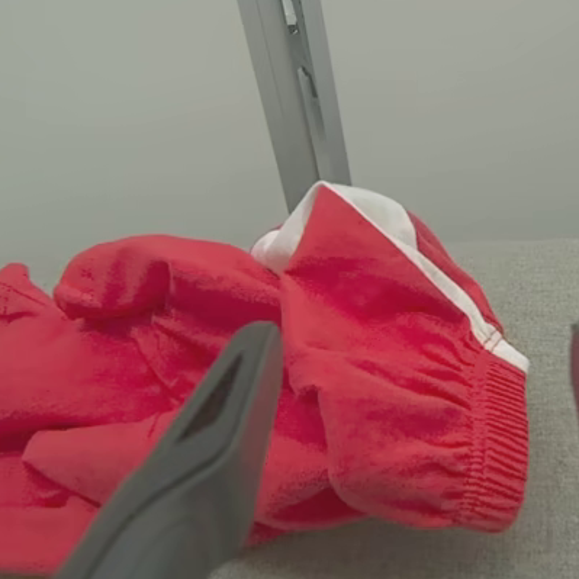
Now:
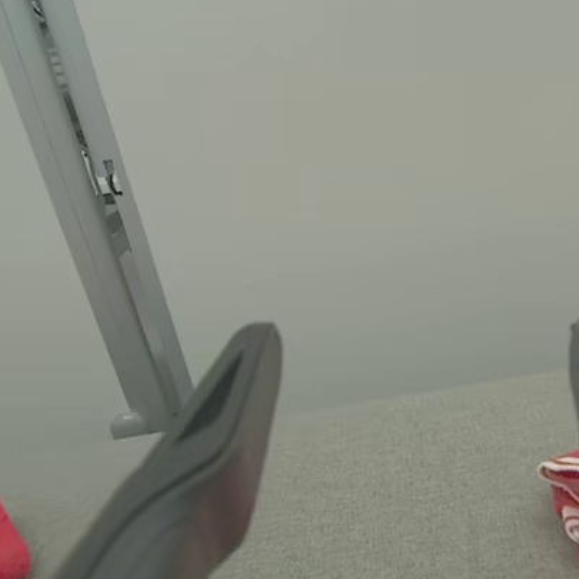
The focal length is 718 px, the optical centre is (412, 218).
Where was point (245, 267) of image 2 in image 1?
[424, 84]
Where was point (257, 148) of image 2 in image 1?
out of view
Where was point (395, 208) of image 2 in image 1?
out of view
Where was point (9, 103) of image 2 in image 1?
out of view
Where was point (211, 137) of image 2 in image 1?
out of view
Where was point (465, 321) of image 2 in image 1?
out of view
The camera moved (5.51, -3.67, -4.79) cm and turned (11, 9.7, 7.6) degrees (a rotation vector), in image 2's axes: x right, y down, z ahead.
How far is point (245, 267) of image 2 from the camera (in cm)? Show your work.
In image 1: (424, 84)
Lens distortion: small
Corrected for the turn = (424, 84) rotated by (-11, -9.7, -7.6) degrees = (294, 230)
Disparity in x = 294 − 245 = 49 px
Pixels from centre = 294 − 412 = -118 px
Depth = (focal length × move right − pixels from centre × move ahead) ÷ disparity = (718 × 5.51 − (-118) × (-4.79)) ÷ 49 = (3956.18 − 565.22) ÷ 49 = 3390.96 ÷ 49 = 69.2 cm
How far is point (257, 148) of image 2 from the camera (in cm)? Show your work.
In image 1: out of view, so can't triangulate
Depth ≈ 66.4 cm
